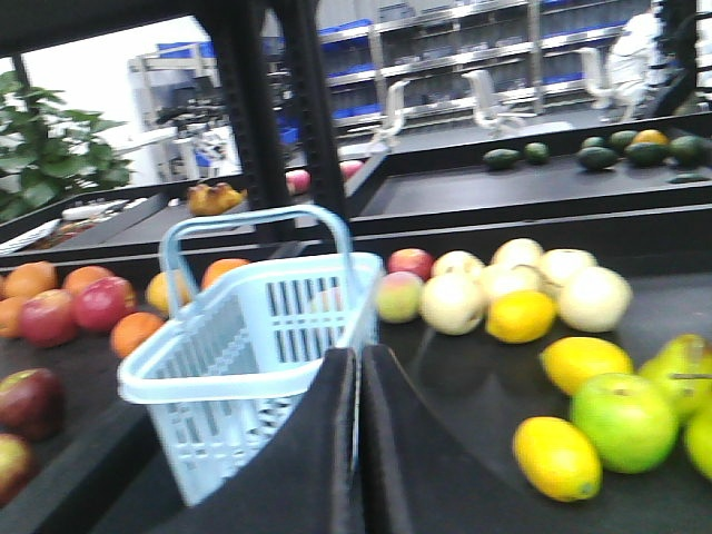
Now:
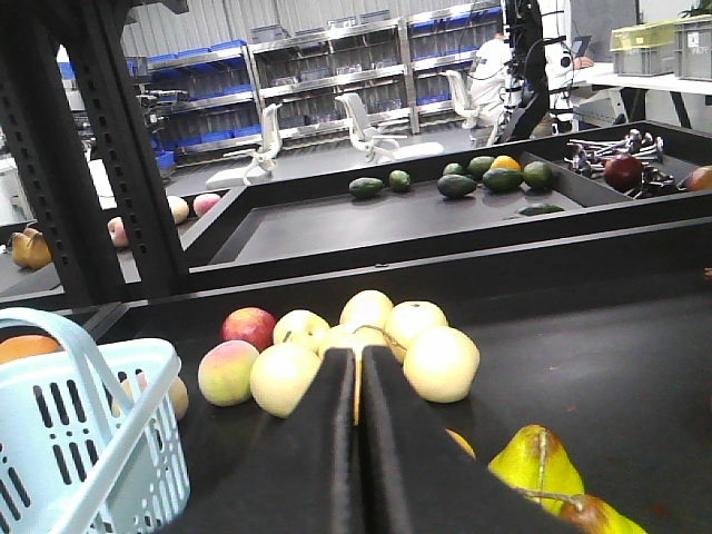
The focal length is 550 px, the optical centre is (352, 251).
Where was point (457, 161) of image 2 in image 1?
[598, 135]
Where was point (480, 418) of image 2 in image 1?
[627, 346]
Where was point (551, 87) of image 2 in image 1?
[701, 64]
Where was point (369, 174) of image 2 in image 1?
[505, 145]
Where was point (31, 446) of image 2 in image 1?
[260, 329]
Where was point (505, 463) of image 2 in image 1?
[658, 362]
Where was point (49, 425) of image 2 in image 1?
[275, 314]
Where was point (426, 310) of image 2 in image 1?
[579, 256]
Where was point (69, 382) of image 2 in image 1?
[293, 281]
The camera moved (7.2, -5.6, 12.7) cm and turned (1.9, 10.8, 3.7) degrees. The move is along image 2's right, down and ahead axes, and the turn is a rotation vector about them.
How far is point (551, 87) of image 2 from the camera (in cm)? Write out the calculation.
In image 1: (701, 64)
Lens distortion: small
Without the rotation = (701, 64) rotated by (-1.9, -10.8, -3.7) degrees = (557, 83)
Shift in x = 557 - 551 = 6 px, too small to triangulate
Depth ≈ 234.0 cm
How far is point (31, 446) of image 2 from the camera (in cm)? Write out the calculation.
In image 1: (260, 329)
Lens distortion: small
Without the rotation = (260, 329) rotated by (-1.9, -10.8, -3.7) degrees = (154, 362)
Shift in x = 154 - 31 = 123 px
Pixels from centre = 154 - 352 = -198 px
Depth = (focal length * move right - pixels from centre * move ahead) / shift = (550 * 7.2 - (-198) * 12.7) / 123 = (3960 - (-2514.6)) / 123 = 6474.6 / 123 = 52.6 cm
